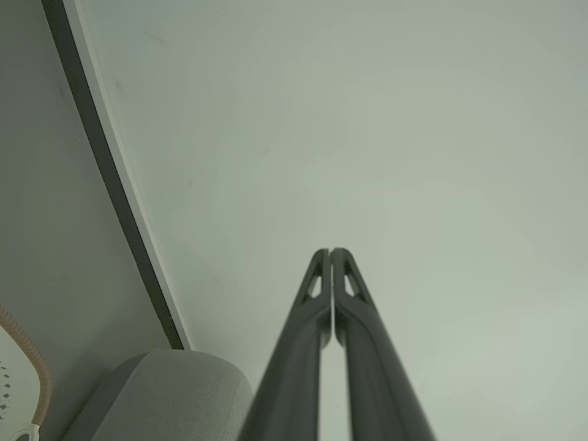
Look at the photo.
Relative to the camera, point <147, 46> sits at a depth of 0.575 m.
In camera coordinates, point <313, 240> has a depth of 0.728 m.
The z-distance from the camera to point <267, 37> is 0.541 m.
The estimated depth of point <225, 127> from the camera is 0.628 m.
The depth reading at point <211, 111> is 0.615 m.
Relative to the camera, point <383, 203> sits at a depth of 0.662 m.
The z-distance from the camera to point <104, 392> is 0.637 m.
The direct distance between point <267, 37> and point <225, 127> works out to 0.185 m.
